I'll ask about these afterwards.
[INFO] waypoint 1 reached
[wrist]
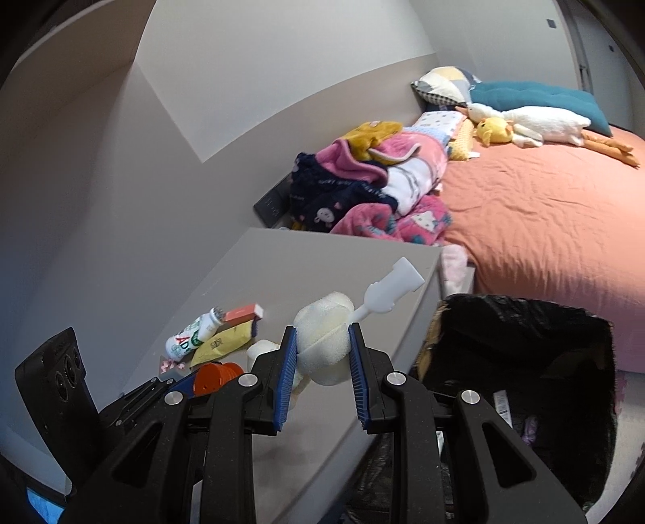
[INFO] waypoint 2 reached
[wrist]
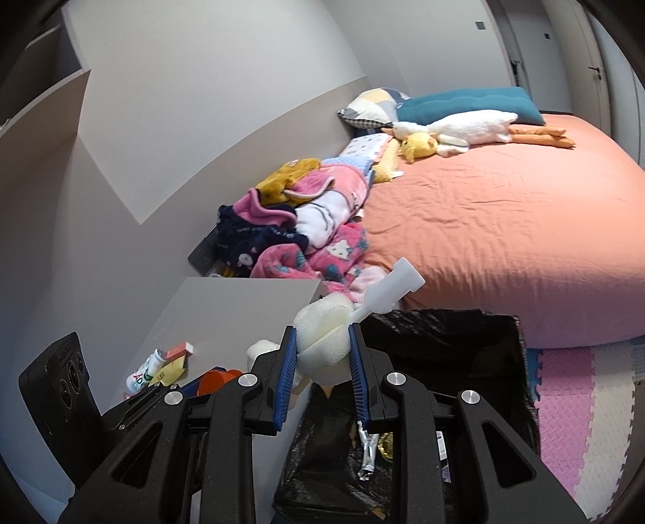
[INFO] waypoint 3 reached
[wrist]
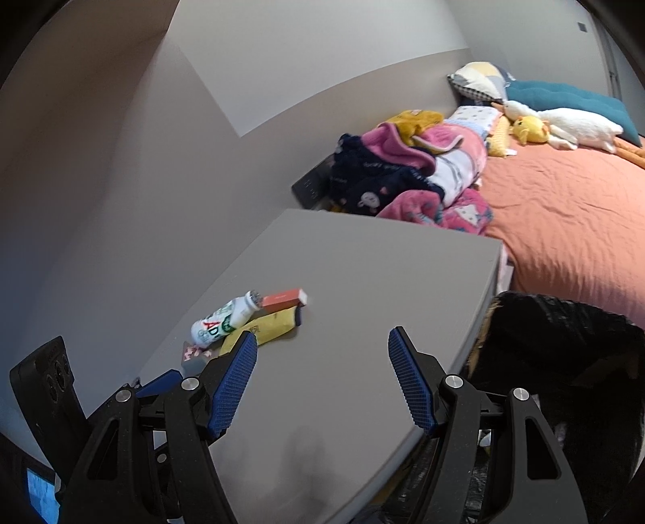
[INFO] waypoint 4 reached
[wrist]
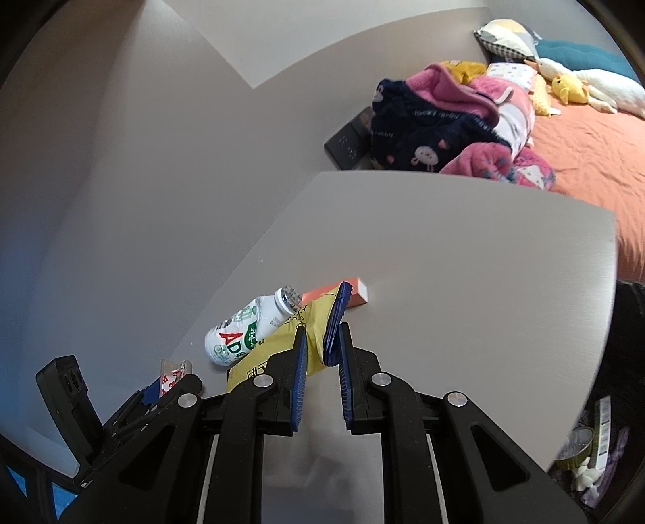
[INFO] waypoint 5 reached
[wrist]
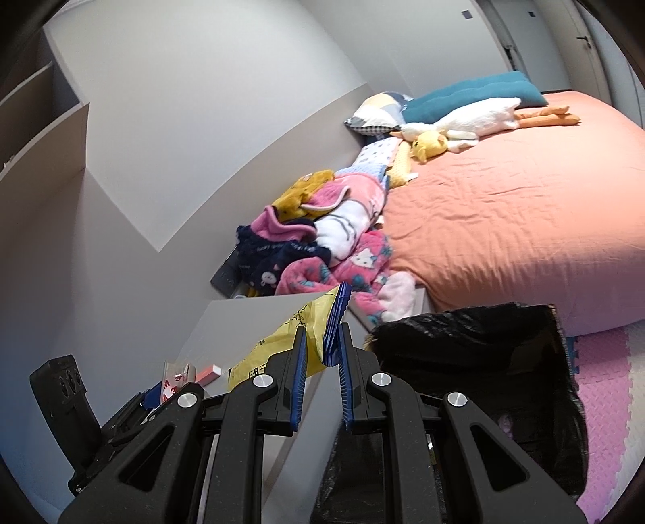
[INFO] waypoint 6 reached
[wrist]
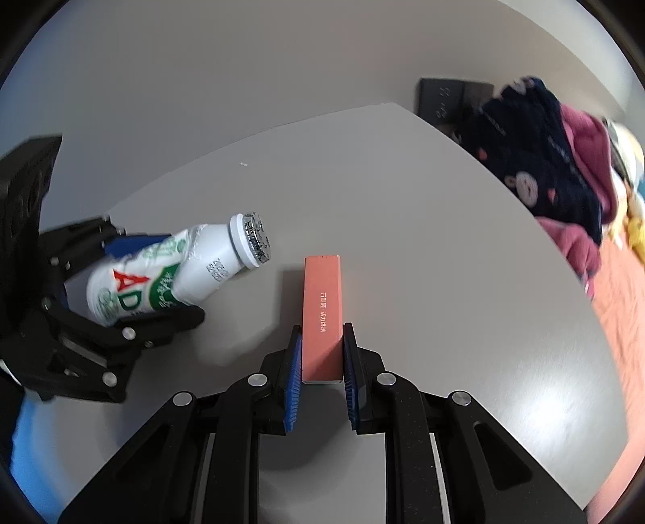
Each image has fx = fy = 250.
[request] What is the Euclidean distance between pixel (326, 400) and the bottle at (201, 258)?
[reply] about 0.098 m
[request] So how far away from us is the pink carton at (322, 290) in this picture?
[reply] about 0.121 m
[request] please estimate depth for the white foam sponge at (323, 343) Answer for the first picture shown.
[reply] about 0.113 m
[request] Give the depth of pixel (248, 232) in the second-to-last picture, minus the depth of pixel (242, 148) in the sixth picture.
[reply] 0.424 m
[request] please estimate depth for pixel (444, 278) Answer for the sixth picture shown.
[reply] about 0.140 m
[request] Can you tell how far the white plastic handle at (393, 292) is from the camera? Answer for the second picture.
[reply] about 0.119 m
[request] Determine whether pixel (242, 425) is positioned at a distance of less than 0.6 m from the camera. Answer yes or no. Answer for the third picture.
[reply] yes
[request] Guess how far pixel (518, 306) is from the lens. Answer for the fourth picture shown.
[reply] about 0.143 m
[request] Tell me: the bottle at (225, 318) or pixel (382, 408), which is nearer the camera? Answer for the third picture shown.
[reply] pixel (382, 408)
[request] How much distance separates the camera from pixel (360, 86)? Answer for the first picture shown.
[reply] about 0.850 m
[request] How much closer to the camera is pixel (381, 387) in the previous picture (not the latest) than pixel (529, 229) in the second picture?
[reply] 0.502 m
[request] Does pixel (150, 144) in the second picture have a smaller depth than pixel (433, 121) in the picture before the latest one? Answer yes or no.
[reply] yes
